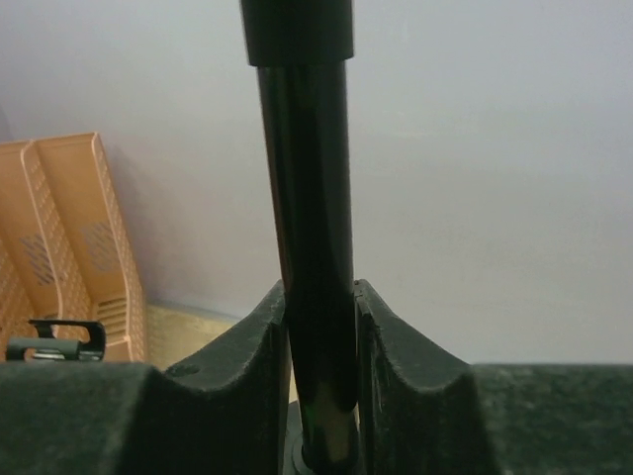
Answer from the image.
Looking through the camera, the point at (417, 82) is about 0.438 m away.
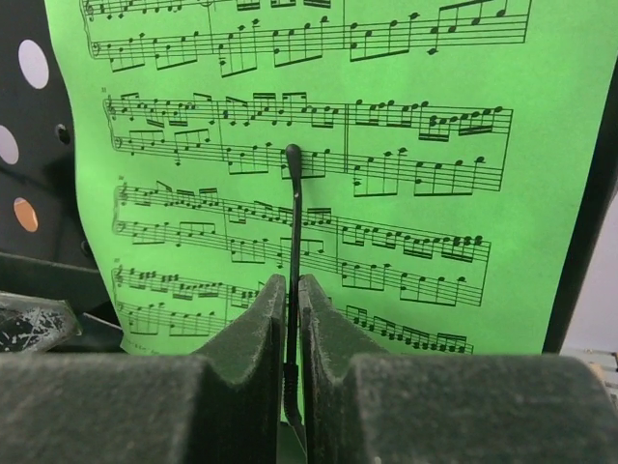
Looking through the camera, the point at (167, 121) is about 0.172 m away.
